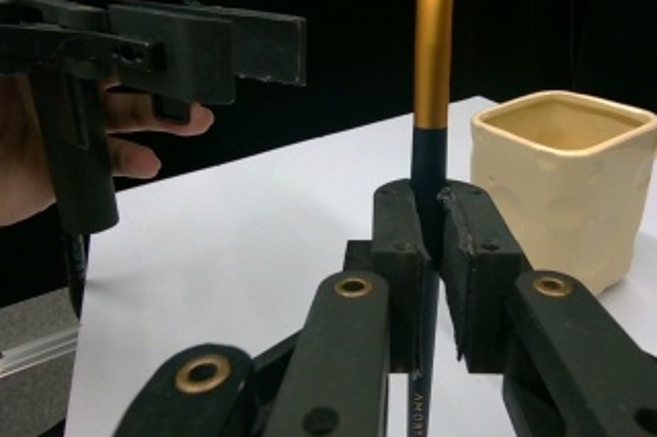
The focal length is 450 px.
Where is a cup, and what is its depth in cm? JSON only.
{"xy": [582, 130], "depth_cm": 28.2}
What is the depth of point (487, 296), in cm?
7.0
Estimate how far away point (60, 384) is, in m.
1.115
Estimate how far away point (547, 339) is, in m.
0.056
